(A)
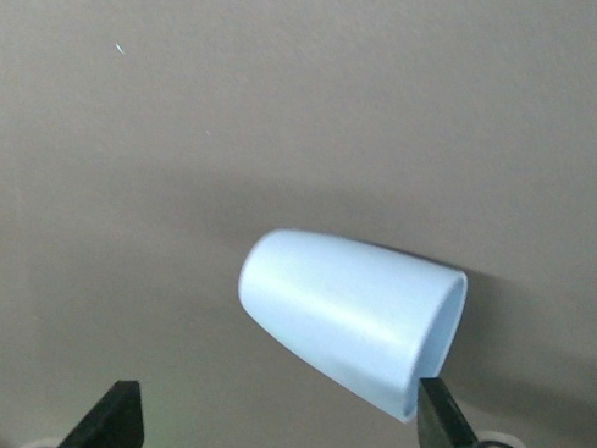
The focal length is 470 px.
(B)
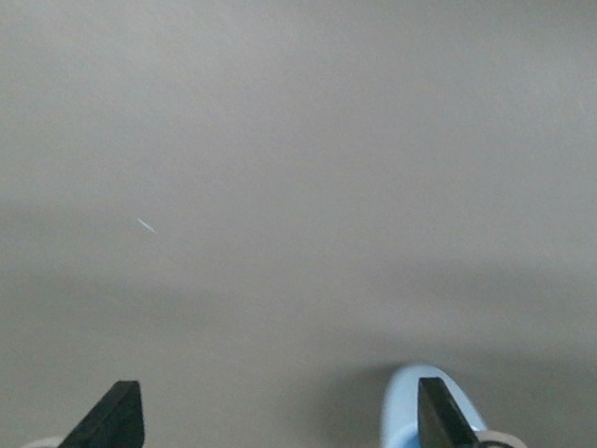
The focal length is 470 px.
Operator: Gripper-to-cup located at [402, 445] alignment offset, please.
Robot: 3 in right and 4 in down, then it's aligned.
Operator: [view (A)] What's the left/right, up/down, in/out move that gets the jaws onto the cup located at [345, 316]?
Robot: Estimate: 1 in right, 1 in up and 2 in forward.
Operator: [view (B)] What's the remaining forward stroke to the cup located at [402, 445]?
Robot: Roughly 6 in.
